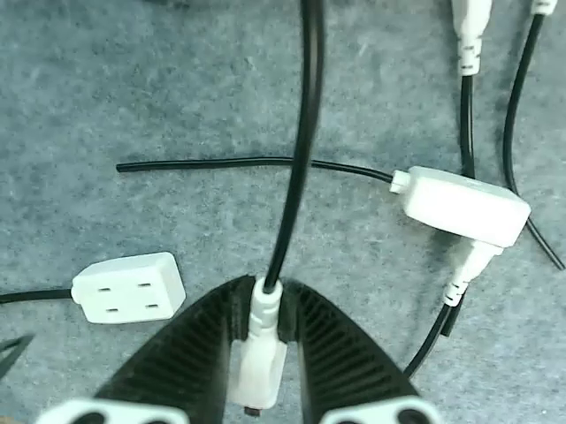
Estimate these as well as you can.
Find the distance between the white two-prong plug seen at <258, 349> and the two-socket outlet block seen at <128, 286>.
4.1 inches.

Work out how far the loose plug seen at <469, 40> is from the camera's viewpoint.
6.2 inches.

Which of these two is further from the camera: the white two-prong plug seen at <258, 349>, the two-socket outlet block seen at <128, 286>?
The two-socket outlet block.

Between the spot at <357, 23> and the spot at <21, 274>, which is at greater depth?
The spot at <21, 274>.

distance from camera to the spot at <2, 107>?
7.3 inches.

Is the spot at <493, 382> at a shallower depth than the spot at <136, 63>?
No.

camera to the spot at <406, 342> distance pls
8.6 inches.

